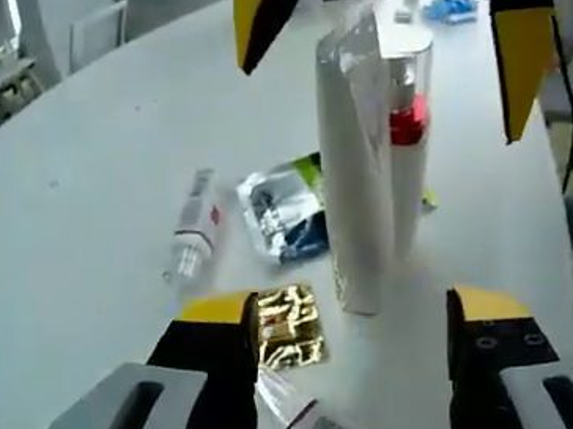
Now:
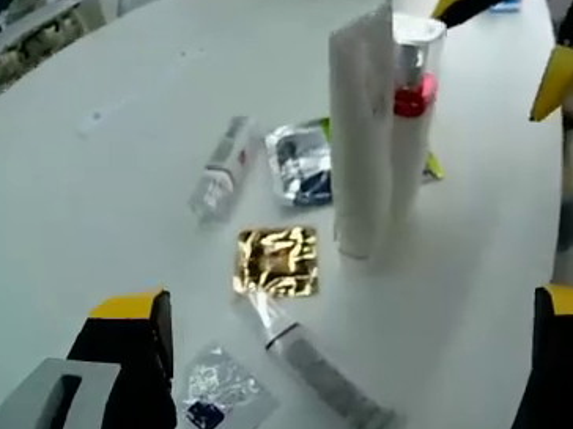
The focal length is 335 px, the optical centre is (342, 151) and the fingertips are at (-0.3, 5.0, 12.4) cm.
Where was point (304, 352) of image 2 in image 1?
out of view
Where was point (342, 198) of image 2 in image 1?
[342, 246]
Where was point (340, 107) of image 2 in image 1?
[333, 138]
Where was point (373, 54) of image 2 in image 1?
[364, 71]
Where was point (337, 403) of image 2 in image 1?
out of view
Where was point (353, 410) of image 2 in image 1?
out of view
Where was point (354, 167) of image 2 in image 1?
[354, 207]
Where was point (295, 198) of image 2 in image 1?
[280, 254]
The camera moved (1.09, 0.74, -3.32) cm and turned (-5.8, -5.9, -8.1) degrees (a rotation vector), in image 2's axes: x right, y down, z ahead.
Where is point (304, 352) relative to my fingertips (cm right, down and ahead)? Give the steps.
Match in image 1: out of view, so can't triangulate
Estimated depth ≈ 17.0 cm
Right of the camera ≈ -2.2 cm
Down from the camera ≈ 11.8 cm
From the fingertips = (right, down, depth) - fingertips = (-2.2, 11.8, 17.0) - (-0.3, 5.0, 12.4) = (-1.9, 6.8, 4.6) cm
Between the fingers? no
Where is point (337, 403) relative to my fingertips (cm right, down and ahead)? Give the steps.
Match in image 1: out of view, so can't triangulate
Estimated depth ≈ 14.6 cm
Right of the camera ≈ -0.3 cm
Down from the camera ≈ 13.9 cm
From the fingertips = (right, down, depth) - fingertips = (-0.3, 13.9, 14.6) - (-0.3, 5.0, 12.4) = (0.0, 8.9, 2.2) cm
Between the fingers? no
